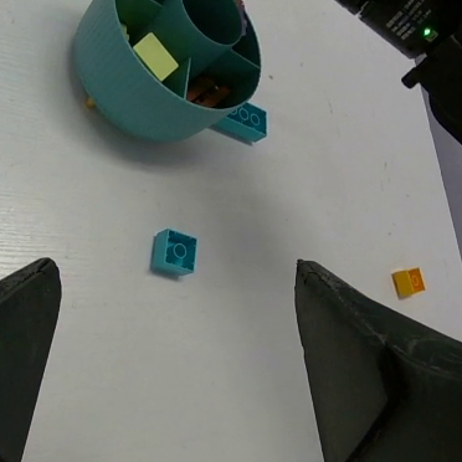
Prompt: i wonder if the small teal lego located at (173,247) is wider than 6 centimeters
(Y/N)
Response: N

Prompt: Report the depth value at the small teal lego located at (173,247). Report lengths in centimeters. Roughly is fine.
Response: The depth is 42 centimeters.

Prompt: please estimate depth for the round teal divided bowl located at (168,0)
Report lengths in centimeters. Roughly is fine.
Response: 38 centimeters from the camera.

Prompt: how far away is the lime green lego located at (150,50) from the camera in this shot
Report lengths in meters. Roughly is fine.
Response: I'd say 0.36 meters.

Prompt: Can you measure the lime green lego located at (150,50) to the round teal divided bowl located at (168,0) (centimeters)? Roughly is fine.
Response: That's roughly 5 centimeters.

